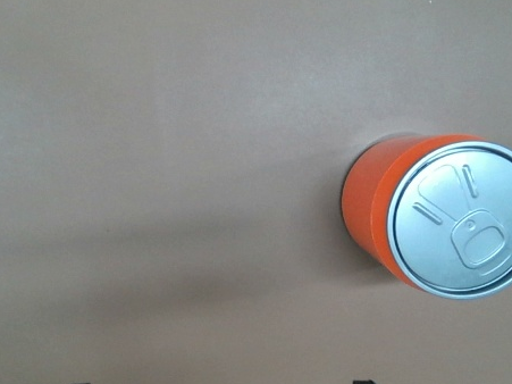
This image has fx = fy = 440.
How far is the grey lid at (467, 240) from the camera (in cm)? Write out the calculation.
True size ≈ 16.3 cm
Edges: (467, 142), (467, 298)
Apparent size = 298 − 142 = 156 px
Distance from the camera = focal length × true size ÷ apparent size = 440 × 16.3 ÷ 156 = 46.0 cm
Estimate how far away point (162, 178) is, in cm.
64.2
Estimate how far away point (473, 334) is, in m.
0.68
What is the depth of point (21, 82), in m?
0.62
